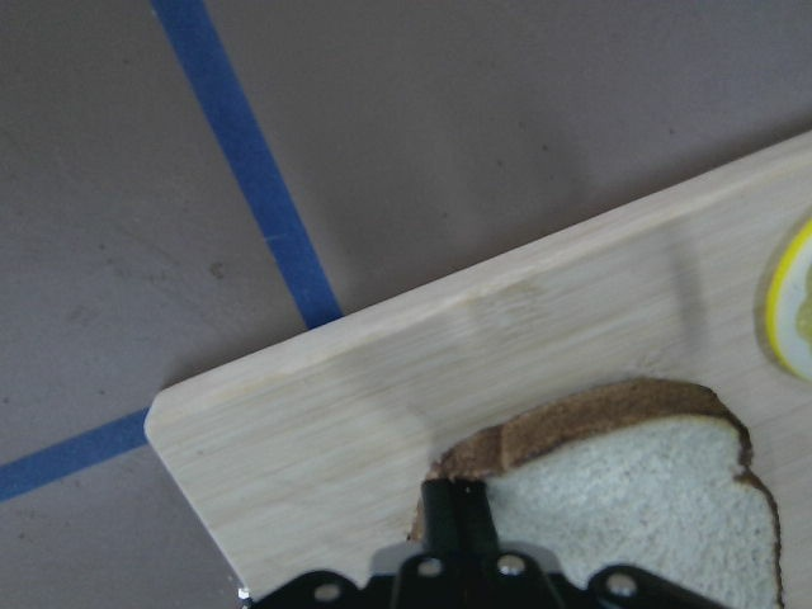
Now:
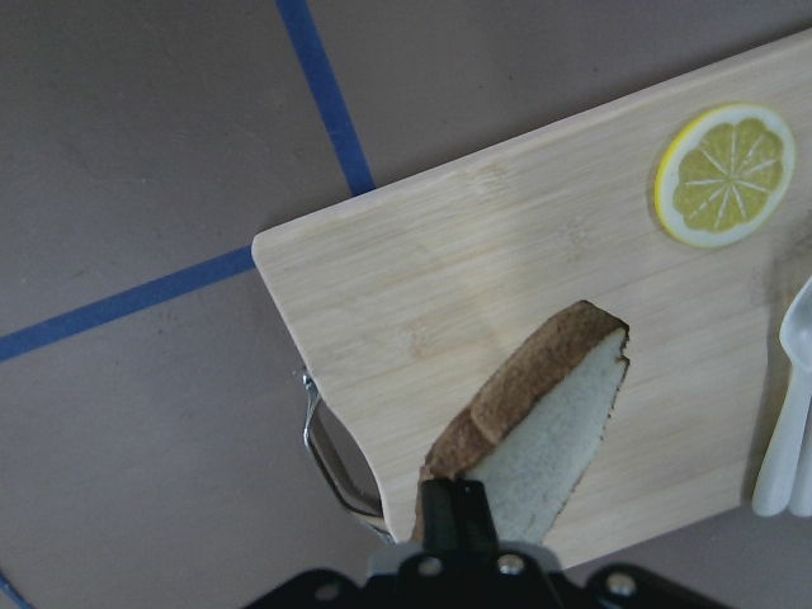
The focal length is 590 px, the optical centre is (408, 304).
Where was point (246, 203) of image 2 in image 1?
[141, 348]
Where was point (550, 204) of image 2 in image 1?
[610, 336]
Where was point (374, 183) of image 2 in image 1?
[341, 308]
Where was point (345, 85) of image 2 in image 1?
[288, 167]
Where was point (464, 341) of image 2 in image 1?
hidden
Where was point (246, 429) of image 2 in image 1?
out of view
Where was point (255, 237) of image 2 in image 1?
[154, 401]
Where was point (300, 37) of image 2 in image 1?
[210, 95]
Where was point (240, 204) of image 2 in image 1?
[131, 350]
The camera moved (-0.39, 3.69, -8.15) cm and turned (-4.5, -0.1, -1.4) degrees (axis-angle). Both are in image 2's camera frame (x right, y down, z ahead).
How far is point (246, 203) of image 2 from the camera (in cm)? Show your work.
Same point in image 1: (141, 348)
Lens distortion: small
Without the rotation = (141, 348) rotated by (4.5, 0.1, 1.4) degrees = (142, 295)
Parallax in x = 142 - 246 = -104 px
Pixels from centre = 142 - 408 = -266 px
Depth = (focal length × move right - pixels from centre × move ahead) / parallax = (590 × (-0.39) - (-266) × (-8.15)) / (-104) = (-230.1 - 2167.9) / (-104) = -2398 / (-104) = 23.1 cm
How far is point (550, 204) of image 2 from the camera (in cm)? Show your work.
Same point in image 1: (610, 336)
Lens distortion: small
Without the rotation = (610, 336) rotated by (4.5, 0.1, 1.4) degrees = (611, 295)
Parallax in y = 295 - 204 = 91 px
Pixels from centre = 295 - 304 = -9 px
Depth = (focal length × move down - pixels from centre × move ahead) / parallax = (590 × 3.69 - (-9) × (-8.15)) / 91 = (2177.1 - 73.35) / 91 = 2103.75 / 91 = 23.1 cm
